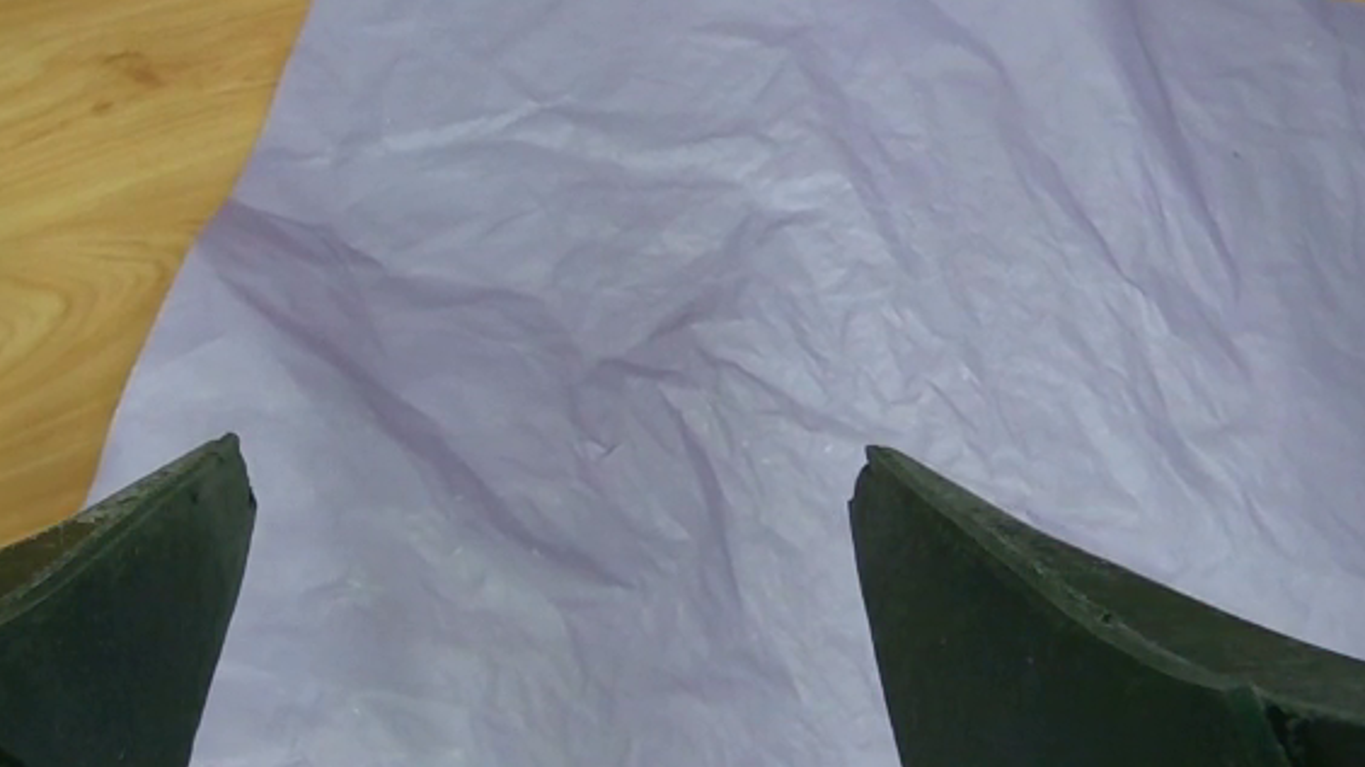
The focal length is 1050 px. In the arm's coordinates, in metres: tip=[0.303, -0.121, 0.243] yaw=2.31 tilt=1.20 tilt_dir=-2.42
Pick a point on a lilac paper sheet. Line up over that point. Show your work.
Lilac paper sheet: pixel (780, 163)
Spot straight below the gripper: (520, 581)
Error right in the image ≈ 0.100 m
Error up in the image ≈ 0.167 m
Image right, in the arm's axes = (cos(yaw), sin(yaw)) = (cos(2.31), sin(2.31)) = (-0.674, 0.739)
Image up, in the arm's axes = (-sin(yaw), cos(yaw)) = (-0.739, -0.674)
Move = error right × image right + error up × image up = 0.100 × (-0.674, 0.739) + 0.167 × (-0.739, -0.674) = (-0.191, -0.039) m
Target = tip + move = (0.303, -0.121) + (-0.191, -0.039) = (0.112, -0.160) m
Length of the move = √((-0.191)² + (-0.039)²) = 0.195 m
Lined up before moving (within 0.02 m)? 0.195 ≥ 0.02, so no
